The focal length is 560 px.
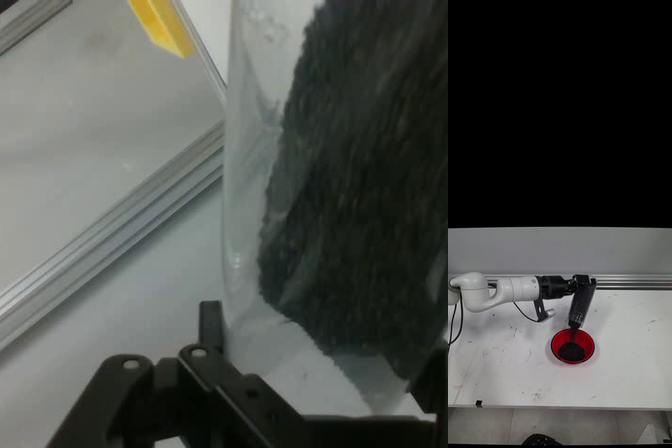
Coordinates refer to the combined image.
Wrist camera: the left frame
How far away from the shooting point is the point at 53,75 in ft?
3.974

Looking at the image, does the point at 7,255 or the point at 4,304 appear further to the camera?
the point at 7,255

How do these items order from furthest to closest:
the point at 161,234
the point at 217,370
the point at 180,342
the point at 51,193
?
the point at 51,193 > the point at 161,234 > the point at 180,342 > the point at 217,370

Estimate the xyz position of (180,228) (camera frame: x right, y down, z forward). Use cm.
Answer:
(-7.1, 0.7, 91.9)

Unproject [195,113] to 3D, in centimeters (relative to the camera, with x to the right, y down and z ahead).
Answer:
(-5.5, -21.4, 109.1)

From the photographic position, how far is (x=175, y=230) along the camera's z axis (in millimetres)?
919

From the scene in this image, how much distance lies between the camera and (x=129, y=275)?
0.891 metres

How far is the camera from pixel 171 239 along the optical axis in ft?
2.988

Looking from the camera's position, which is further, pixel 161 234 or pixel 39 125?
pixel 39 125

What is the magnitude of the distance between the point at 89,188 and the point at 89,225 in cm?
16.2

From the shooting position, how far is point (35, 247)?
3.251 feet

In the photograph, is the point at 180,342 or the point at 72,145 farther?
the point at 72,145

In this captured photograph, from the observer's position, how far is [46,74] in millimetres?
1216

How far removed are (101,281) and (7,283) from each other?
17.8 cm

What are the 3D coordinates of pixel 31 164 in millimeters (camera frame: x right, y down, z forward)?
(-372, -115, 1093)

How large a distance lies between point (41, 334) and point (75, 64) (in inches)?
24.73

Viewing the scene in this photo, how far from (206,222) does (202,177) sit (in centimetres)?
9.2

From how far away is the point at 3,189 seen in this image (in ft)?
3.497

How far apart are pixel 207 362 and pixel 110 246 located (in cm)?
80.1

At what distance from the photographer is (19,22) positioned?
126.9 centimetres

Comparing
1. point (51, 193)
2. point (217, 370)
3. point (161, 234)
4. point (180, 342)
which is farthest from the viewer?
point (51, 193)

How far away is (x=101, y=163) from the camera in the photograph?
3.545 feet

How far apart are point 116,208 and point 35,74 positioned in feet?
1.570
